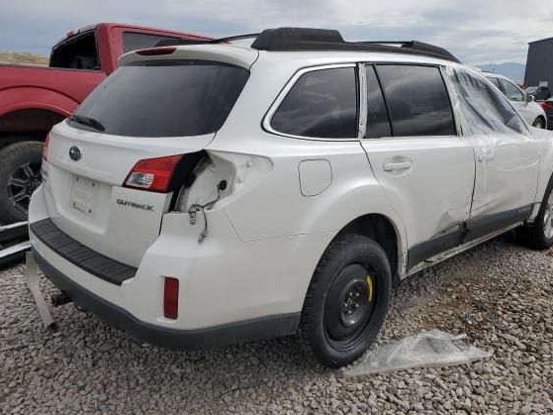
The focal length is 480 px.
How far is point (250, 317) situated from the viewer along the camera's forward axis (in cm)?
213

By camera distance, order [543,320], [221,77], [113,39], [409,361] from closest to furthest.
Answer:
[221,77] < [409,361] < [543,320] < [113,39]

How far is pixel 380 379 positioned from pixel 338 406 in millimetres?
330

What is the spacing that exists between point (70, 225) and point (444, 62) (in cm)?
262

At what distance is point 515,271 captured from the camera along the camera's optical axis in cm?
402

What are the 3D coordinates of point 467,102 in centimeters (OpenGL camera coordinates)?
(136, 75, -344)

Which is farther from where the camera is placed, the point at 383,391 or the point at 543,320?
the point at 543,320

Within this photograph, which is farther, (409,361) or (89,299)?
(409,361)

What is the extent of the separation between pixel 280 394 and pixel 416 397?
0.70 m

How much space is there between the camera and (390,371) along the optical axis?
2.66 meters

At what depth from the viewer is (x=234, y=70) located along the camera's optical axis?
7.43 feet

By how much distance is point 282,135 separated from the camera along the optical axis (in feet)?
7.23

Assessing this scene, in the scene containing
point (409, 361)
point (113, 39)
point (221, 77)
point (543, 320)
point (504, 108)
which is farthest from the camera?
point (113, 39)

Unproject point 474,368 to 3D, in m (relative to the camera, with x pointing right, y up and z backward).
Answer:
(1.11, -0.91, -2.69)

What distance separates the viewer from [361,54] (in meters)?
2.75

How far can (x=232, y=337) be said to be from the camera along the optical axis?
2114 millimetres

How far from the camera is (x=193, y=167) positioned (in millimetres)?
2043

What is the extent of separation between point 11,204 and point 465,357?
3.96 m

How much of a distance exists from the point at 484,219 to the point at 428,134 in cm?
95

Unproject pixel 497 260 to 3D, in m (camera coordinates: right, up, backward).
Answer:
(1.96, -0.47, -4.26)

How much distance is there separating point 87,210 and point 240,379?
119 cm

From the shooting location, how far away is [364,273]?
2.65 meters

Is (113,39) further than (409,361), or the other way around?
(113,39)
